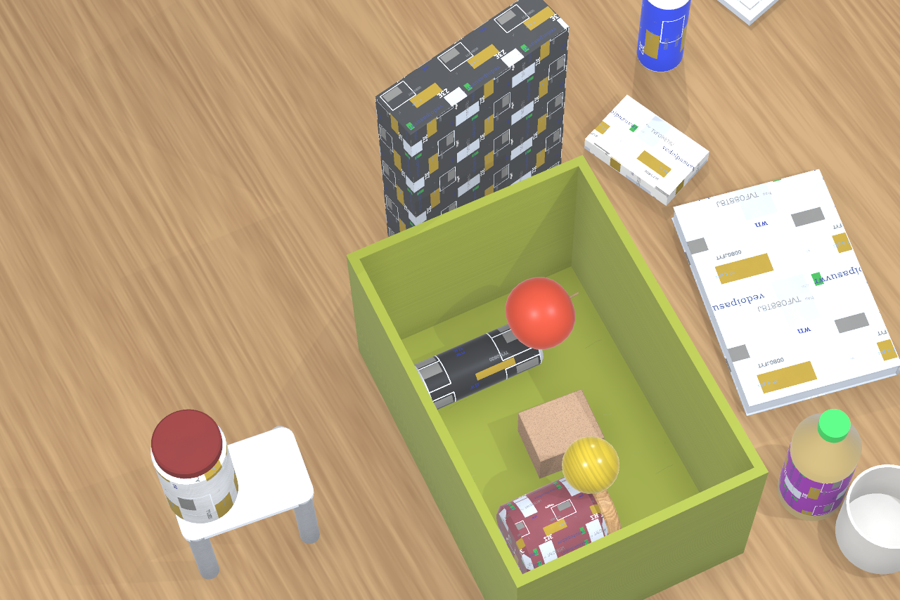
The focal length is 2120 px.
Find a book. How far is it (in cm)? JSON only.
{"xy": [785, 292], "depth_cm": 227.0}
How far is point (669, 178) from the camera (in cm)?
234.0
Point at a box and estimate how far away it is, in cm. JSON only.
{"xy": [646, 150], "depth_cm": 235.7}
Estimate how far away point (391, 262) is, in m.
2.12
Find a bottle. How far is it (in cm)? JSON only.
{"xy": [819, 465], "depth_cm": 206.7}
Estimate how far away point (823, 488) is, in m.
2.10
